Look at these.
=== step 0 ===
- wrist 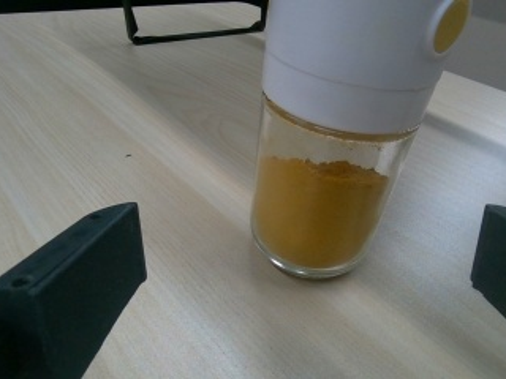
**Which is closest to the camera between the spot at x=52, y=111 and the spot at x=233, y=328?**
spot at x=233, y=328

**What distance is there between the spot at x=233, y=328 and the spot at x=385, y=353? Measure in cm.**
6.5

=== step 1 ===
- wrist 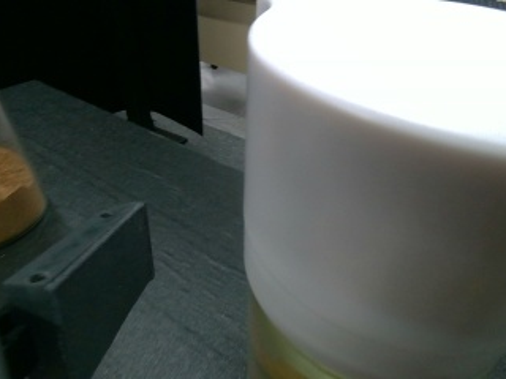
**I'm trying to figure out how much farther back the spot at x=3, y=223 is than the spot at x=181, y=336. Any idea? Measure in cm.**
3.8

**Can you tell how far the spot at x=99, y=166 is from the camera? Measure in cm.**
35.8

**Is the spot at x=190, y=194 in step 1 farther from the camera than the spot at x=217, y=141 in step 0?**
yes

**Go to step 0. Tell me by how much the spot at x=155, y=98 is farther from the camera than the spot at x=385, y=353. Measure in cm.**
16.6

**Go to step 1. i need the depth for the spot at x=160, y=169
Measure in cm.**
35.4

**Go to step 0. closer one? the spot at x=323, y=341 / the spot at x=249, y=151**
spot at x=323, y=341

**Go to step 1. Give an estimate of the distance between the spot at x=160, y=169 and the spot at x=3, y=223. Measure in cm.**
13.6

